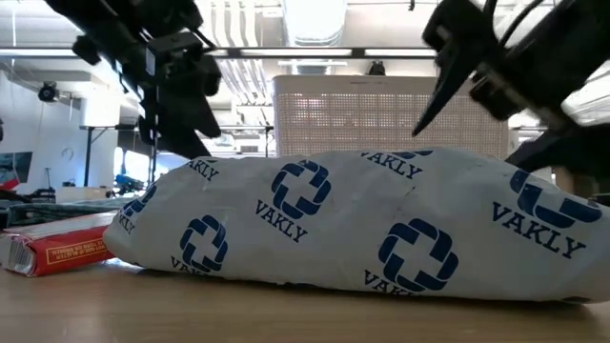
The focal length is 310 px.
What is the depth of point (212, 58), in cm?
40.3
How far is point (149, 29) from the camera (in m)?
0.383
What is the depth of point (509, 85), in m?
0.252
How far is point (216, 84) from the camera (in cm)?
42.7
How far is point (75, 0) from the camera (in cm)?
35.8
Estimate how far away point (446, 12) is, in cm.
23.2
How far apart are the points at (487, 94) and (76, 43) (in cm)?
47.0
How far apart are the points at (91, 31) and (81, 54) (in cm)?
3.3
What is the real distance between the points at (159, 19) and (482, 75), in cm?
36.9
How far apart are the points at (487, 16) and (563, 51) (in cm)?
5.9
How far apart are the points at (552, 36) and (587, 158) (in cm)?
9.2
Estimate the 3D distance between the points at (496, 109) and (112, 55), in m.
0.427
